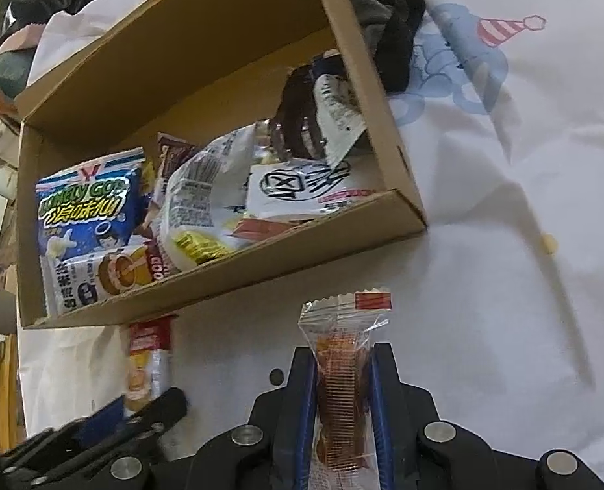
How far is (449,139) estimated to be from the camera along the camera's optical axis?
231mm

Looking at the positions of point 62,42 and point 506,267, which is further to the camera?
point 62,42

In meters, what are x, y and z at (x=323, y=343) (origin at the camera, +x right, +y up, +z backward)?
(0.006, -0.029, -0.115)

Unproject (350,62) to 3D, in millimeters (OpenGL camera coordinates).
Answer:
(19, 77, -155)

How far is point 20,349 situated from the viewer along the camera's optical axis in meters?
0.417

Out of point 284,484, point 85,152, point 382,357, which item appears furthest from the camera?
point 85,152

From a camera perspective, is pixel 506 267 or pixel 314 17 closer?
pixel 506 267

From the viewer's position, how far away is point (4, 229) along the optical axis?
7.091 ft

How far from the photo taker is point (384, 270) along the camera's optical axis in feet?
0.718

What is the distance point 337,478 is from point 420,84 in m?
0.252

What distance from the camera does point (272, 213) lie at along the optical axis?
176 mm

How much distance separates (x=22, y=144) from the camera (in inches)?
11.02

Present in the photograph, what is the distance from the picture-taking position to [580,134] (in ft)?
0.588

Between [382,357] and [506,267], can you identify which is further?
[506,267]

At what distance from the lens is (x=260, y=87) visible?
11.54 inches

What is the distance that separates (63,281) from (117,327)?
9.9cm

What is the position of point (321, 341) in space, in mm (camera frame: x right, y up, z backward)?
(6, -28, -115)

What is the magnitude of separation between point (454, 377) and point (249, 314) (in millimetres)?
133

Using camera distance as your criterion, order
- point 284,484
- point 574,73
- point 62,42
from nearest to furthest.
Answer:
point 284,484 < point 574,73 < point 62,42

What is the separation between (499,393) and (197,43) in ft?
0.978

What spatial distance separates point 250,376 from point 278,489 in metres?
0.177

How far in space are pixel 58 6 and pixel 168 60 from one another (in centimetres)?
60.4

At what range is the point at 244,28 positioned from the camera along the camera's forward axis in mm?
264
